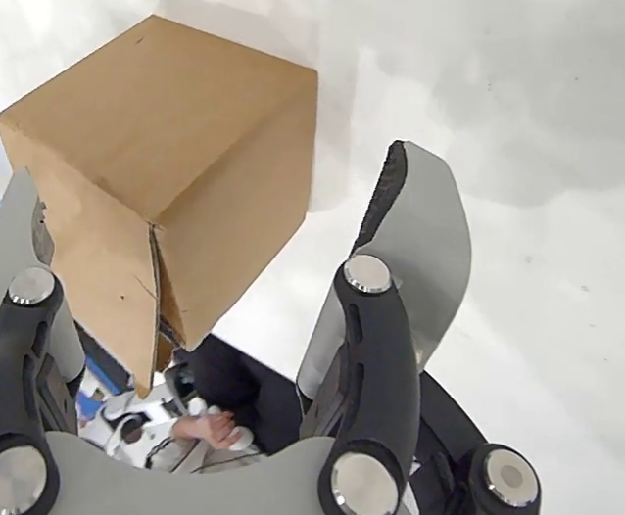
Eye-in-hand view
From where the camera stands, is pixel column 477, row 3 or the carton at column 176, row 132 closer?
pixel column 477, row 3
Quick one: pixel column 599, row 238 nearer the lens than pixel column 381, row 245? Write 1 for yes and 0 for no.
0
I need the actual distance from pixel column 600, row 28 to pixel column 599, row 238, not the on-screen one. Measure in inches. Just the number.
2.5
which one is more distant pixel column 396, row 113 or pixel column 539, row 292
pixel column 539, row 292
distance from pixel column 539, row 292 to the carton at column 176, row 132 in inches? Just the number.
5.2
